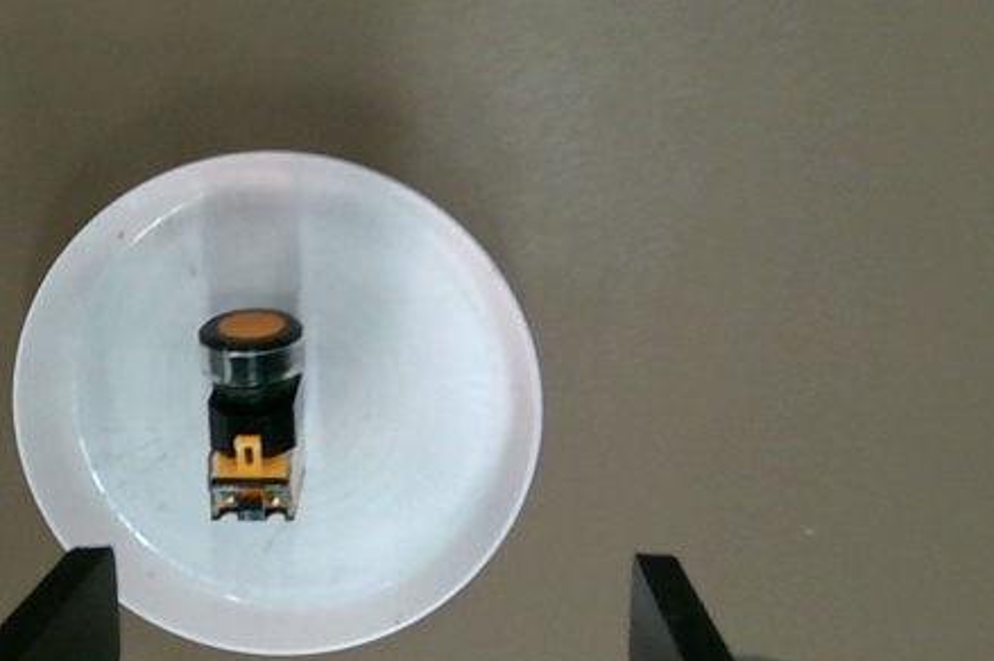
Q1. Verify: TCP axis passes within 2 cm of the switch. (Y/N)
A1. N.

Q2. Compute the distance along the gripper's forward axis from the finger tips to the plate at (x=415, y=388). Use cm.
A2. 15.8 cm.

